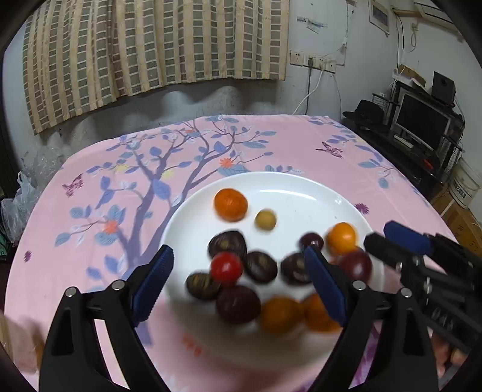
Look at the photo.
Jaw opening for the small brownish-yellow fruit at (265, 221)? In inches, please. 1 in
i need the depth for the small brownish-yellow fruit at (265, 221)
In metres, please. 0.22 m
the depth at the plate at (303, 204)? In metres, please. 0.26 m
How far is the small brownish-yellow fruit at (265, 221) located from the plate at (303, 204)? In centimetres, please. 8 cm
